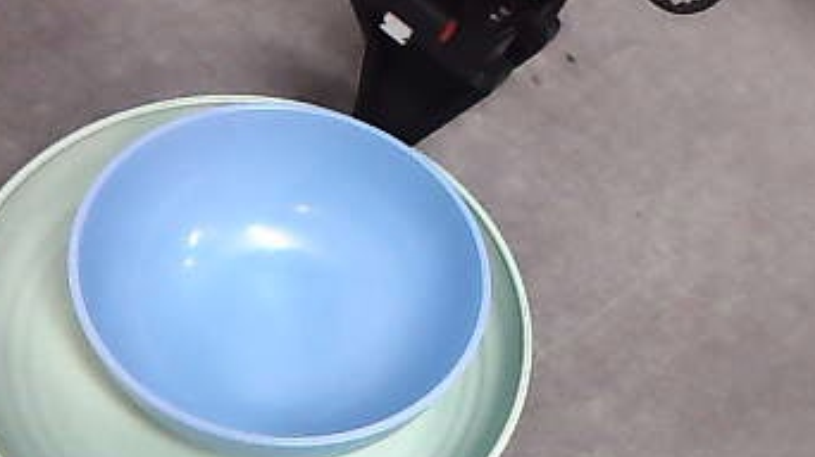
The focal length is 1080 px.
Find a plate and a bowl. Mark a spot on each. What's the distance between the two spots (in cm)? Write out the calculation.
Plate: at (53, 446), depth ≈ 34.0 cm
Bowl: at (275, 267), depth ≈ 39.7 cm
Difference across the image ≈ 8.4 cm
Depth difference = 39.7 − 34.0 = 5.7 cm
Straight-line distance = √(difference across the image² + depth difference²) = √(8.4² + 5.7²) = 10.2 cm
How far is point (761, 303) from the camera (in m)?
0.475
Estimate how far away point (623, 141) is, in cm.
50.0
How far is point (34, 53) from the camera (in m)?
0.447
